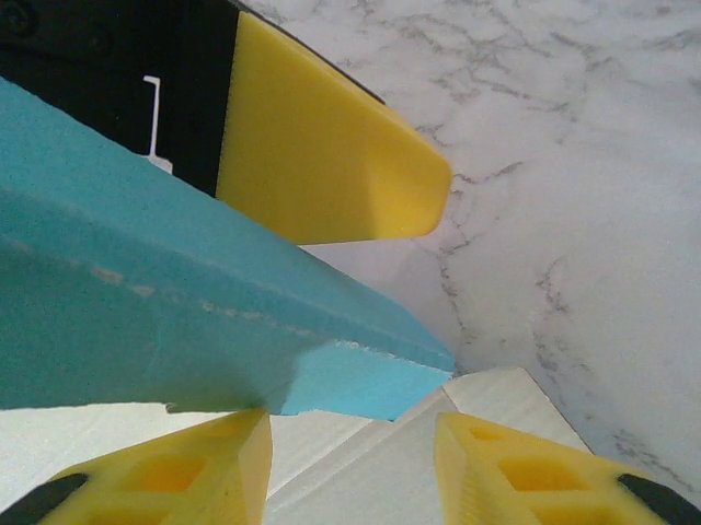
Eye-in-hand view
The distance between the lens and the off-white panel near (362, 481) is 15.0 cm.
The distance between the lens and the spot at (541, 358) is 13.8 cm.
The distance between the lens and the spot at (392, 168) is 8.8 cm.
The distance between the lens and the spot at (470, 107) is 18.1 cm.
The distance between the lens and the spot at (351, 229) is 9.5 cm.
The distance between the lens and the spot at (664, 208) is 13.6 cm.
